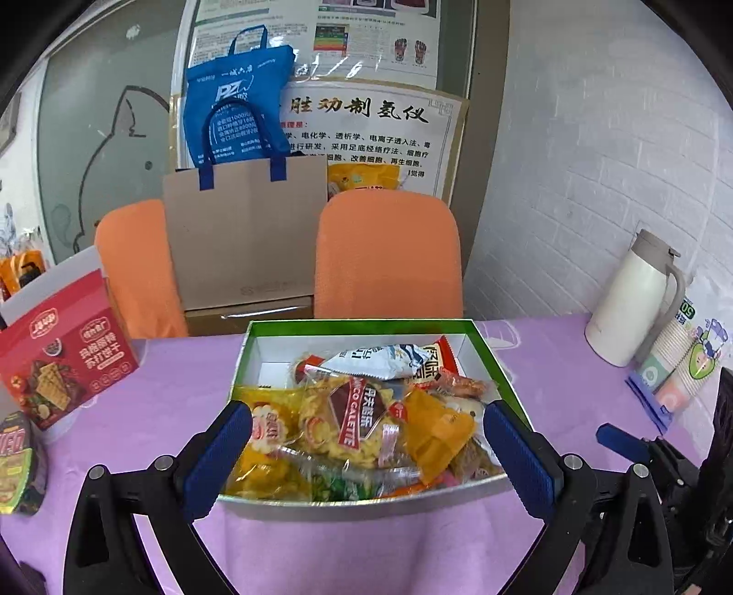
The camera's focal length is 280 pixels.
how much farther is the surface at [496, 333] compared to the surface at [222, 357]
90 mm

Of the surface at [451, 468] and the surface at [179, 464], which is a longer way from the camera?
The surface at [451, 468]

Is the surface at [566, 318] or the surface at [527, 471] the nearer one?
The surface at [527, 471]

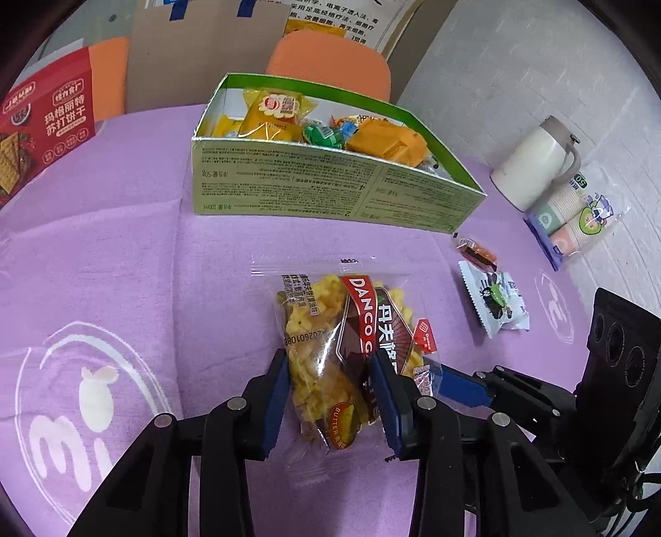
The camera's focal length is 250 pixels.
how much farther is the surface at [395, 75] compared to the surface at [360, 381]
637 mm

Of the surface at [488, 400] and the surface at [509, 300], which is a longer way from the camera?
The surface at [509, 300]

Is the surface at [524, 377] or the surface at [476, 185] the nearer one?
The surface at [524, 377]

